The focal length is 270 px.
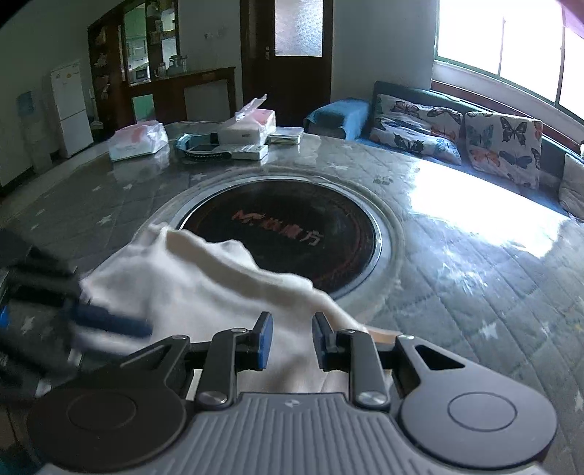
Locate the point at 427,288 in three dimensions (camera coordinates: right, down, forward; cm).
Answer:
(13.1, 3.4, 23.9)

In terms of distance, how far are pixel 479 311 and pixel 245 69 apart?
103.79 inches

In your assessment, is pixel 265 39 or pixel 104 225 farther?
pixel 265 39

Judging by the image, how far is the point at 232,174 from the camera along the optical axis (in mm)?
420

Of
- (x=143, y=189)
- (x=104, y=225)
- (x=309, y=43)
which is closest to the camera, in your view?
(x=104, y=225)

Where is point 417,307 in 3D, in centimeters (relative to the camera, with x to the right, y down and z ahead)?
(11.3, 4.8, 22.3)

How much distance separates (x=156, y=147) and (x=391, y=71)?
6.129 ft

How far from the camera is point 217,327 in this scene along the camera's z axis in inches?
7.40

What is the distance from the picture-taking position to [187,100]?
224.6cm

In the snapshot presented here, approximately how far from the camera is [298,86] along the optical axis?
6.990ft

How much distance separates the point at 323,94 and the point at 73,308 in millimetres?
2364

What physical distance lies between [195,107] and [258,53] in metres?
0.829

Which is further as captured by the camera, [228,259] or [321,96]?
[321,96]

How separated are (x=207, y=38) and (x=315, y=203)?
8.909ft

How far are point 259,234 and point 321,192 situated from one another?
0.126m

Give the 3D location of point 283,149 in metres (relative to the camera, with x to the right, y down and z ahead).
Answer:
(-0.018, -0.205, 0.507)

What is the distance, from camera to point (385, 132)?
57.77 inches

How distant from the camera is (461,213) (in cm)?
34.4

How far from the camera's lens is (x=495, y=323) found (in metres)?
0.201

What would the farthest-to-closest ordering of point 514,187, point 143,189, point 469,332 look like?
point 514,187 > point 143,189 > point 469,332

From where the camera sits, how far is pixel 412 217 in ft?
1.085

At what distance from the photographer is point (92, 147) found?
2915 millimetres

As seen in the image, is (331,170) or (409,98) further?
(409,98)
